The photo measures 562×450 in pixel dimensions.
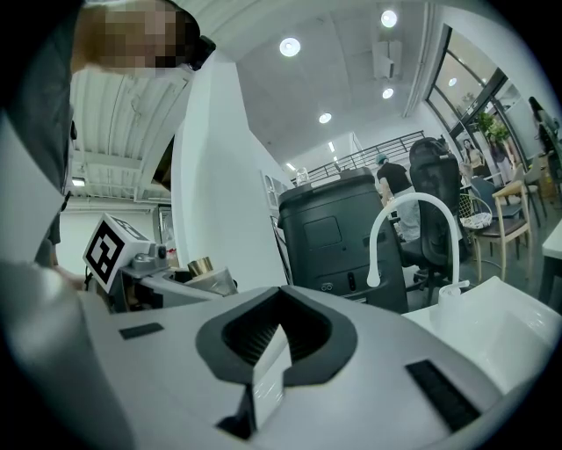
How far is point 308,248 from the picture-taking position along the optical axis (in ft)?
1.956

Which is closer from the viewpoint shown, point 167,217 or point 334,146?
point 167,217

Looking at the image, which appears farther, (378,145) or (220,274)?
(378,145)

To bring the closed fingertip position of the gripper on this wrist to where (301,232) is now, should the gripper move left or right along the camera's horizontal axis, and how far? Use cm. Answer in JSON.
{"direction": "right", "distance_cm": 10.2}

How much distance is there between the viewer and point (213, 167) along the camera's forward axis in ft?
1.095

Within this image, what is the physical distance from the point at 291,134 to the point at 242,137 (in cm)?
507.2

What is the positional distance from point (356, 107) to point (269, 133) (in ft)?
11.432

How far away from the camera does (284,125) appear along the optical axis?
415.0 cm

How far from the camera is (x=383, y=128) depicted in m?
3.999

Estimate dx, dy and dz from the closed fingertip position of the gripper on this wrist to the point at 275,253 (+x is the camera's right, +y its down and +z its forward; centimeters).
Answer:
(-1.5, 6.2, 36.9)

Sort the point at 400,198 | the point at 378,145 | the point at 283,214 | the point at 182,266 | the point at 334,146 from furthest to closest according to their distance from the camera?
the point at 334,146 → the point at 378,145 → the point at 182,266 → the point at 283,214 → the point at 400,198

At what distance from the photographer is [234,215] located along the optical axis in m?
0.359

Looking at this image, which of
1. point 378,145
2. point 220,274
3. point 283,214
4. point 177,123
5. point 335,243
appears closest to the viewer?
point 220,274

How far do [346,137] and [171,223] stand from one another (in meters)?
6.538

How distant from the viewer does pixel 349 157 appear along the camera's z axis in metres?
4.804

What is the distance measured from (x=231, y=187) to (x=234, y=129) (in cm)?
28.5

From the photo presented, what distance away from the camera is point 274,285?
0.416 m

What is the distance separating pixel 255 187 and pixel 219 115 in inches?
12.51

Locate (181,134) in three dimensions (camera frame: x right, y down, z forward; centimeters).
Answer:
(-112.3, -97.8, 111.9)

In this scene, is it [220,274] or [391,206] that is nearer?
[220,274]

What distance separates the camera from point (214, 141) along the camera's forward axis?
354 mm

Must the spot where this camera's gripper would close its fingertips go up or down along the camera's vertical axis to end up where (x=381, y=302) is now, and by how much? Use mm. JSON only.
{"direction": "down", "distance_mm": 321}

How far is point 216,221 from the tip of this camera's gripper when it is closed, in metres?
0.257

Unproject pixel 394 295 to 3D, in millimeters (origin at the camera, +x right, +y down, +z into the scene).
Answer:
(535, 348, 464)

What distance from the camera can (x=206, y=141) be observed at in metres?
0.334

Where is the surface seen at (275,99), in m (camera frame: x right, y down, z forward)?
(-0.183, -3.693, 3.164)

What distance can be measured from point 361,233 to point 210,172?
1.999 feet
